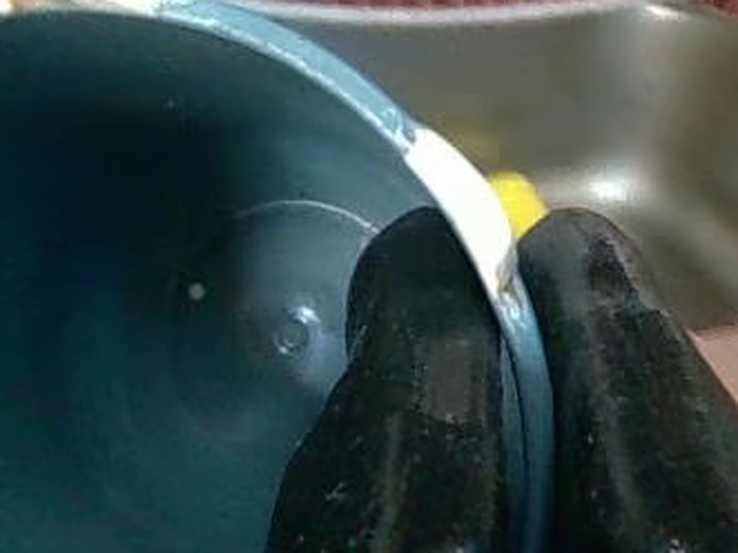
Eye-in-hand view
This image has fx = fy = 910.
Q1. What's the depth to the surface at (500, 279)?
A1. about 72 mm

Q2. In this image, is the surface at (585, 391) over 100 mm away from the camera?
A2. no

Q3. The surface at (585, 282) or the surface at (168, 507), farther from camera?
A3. the surface at (168, 507)

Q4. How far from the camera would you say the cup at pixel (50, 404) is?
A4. about 137 mm

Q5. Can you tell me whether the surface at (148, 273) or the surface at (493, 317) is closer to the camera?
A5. the surface at (493, 317)

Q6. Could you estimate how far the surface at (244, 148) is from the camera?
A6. about 132 mm

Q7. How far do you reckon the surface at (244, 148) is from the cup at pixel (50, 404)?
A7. about 47 mm

